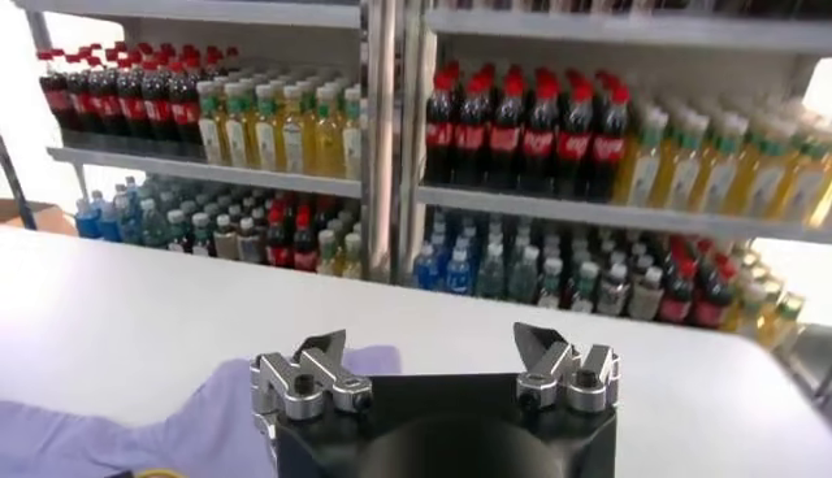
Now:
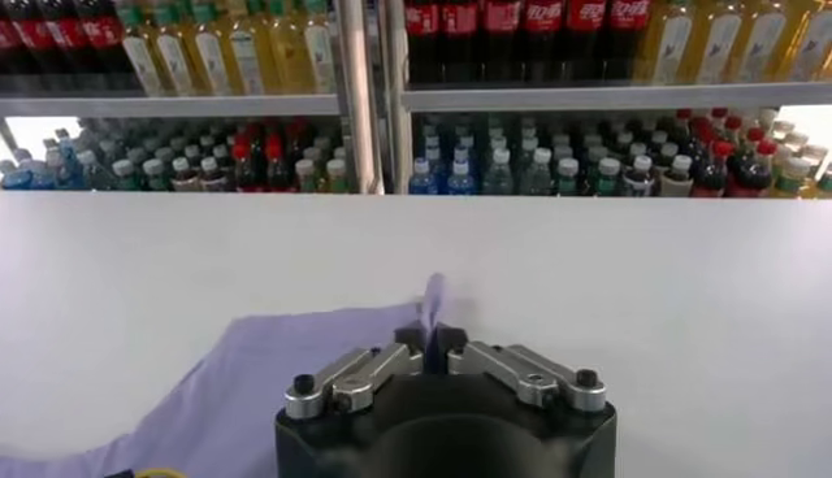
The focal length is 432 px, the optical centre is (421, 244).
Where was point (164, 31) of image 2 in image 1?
[232, 117]
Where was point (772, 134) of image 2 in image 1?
[741, 260]
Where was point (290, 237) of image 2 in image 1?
[300, 303]
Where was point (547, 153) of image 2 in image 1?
[536, 252]
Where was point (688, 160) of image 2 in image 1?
[659, 273]
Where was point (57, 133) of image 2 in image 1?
[127, 179]
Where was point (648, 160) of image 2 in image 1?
[623, 269]
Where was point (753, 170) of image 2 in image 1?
[716, 290]
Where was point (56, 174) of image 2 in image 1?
[120, 215]
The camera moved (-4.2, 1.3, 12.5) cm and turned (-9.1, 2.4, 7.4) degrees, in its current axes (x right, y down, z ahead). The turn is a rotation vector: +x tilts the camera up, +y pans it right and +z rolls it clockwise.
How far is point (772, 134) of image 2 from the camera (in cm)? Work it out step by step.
Same point in image 1: (741, 260)
Lens distortion: small
Corrected for the turn = (741, 260) rotated by (9.1, -2.4, -7.4) degrees = (713, 152)
Parallax in x = 713 − 772 = -59 px
Pixels from centre = 713 − 421 = 292 px
Depth = (focal length × move right − pixels from centre × move ahead) ÷ parallax = (432 × (-4.2) − 292 × 12.5) ÷ (-59) = (-1814.4 − 3650) ÷ (-59) = -5464.4 ÷ (-59) = 92.6 cm
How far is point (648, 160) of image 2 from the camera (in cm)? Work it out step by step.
Same point in image 1: (623, 269)
Lens distortion: small
Corrected for the turn = (623, 269) rotated by (9.1, -2.4, -7.4) degrees = (600, 176)
Parallax in x = 600 − 648 = -48 px
Pixels from centre = 600 − 421 = 179 px
Depth = (focal length × move right − pixels from centre × move ahead) ÷ parallax = (432 × (-4.2) − 179 × 12.5) ÷ (-48) = (-1814.4 − 2237.5) ÷ (-48) = -4051.9 ÷ (-48) = 84.4 cm
